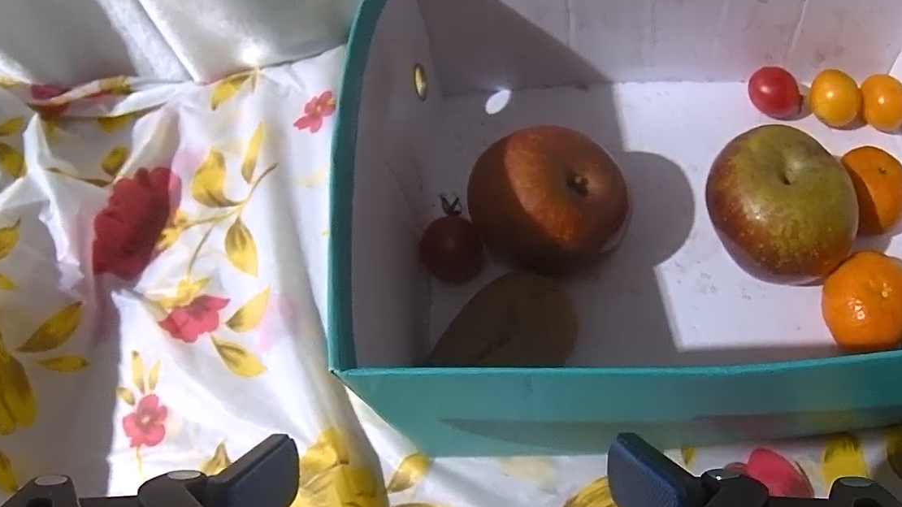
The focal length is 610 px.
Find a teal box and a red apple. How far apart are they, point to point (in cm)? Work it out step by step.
Teal box: at (611, 397), depth ~ 15.8 cm
Red apple: at (548, 198), depth ~ 22.9 cm
Difference in the image plane ~ 6.5 cm
Depth difference = 22.9 - 15.8 = 7.1 cm
Straight-line distance = sqrt(difference in the image plane**2 + depth difference**2) = sqrt(6.5**2 + 7.1**2) = 9.6 cm
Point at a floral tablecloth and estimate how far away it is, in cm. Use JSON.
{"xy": [2, 288], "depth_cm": 26.7}
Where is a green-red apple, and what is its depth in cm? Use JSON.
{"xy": [782, 202], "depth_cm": 21.0}
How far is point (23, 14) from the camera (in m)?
0.29
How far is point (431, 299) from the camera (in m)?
0.27
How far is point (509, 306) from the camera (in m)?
0.23
